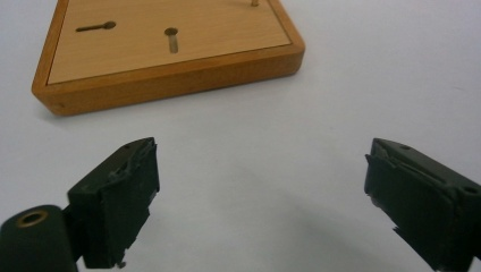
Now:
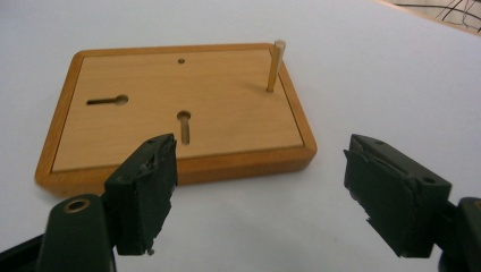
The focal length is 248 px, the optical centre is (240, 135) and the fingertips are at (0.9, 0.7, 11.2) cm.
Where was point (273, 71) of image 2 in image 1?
out of view
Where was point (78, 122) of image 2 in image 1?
[70, 46]
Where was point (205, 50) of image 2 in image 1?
out of view
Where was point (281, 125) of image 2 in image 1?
[268, 30]
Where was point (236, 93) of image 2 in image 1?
[221, 10]
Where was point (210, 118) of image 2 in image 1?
[197, 31]
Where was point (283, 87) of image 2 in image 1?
[267, 1]
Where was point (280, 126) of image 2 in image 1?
[267, 31]
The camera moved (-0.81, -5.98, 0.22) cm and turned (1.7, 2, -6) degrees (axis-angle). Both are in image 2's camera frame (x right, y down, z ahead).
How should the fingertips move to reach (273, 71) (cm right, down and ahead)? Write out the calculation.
Same point in image 1: out of view, so can't triangulate
Depth ≈ 18.0 cm
Right of the camera = (x − centre x) × depth ÷ focal length = (273 − 240) × 18.0 ÷ 248 = 2.4 cm
Down from the camera = (y − centre y) × depth ÷ focal length = (71 − 135) × 18.0 ÷ 248 = -4.6 cm
From the fingertips = (right, down, depth) − fingertips = (2.4, -4.6, 18.0) − (0.9, 0.7, 11.2) = (1.5, -5.3, 6.8) cm
Between the fingers? no
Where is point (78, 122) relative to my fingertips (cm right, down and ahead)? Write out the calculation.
Same point in image 1: (70, 46)
Lens distortion: small
Corrected for the turn = (70, 46) rotated by (-1.7, -2, 6) degrees = (69, 34)
Parallax in y = 34 − 122 = -88 px
Pixels from centre = 34 − 135 = -101 px
Depth = (focal length × move down − pixels from centre × move ahead) ÷ parallax = (248 × (-5.98) − (-101) × 0.22) ÷ (-88) = (-1483.04 − (-22.22)) ÷ (-88) = -1460.82 ÷ (-88) = 16.6 cm
Right of the camera = (x − centre x) × depth ÷ focal length = (78 − 240) × 16.6 ÷ 248 = -10.8 cm
Down from the camera = (y − centre y) × depth ÷ focal length = (122 − 135) × 16.6 ÷ 248 = -0.9 cm
From the fingertips = (right, down, depth) − fingertips = (-10.8, -0.9, 16.6) − (0.9, 0.7, 11.2) = (-11.7, -1.6, 5.4) cm
Between the fingers? no
